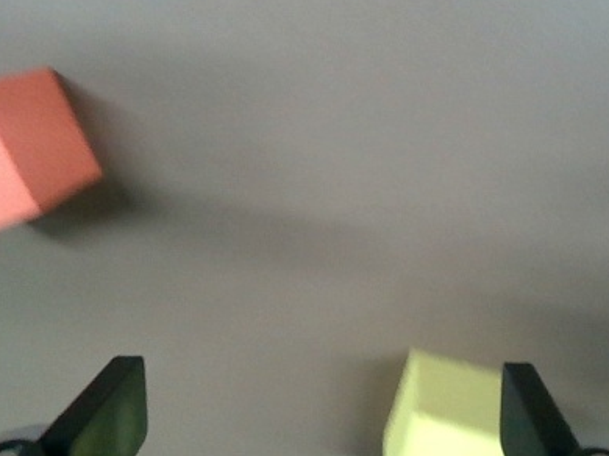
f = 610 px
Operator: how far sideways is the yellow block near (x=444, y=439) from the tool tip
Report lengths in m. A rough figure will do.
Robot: 0.05 metres to the right
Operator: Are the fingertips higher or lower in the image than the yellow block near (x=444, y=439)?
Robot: higher
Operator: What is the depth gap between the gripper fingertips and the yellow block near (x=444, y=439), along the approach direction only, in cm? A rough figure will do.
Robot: ~10 centimetres
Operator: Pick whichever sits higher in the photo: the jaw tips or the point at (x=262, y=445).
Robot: the jaw tips
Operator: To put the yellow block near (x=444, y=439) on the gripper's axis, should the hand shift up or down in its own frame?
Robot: down
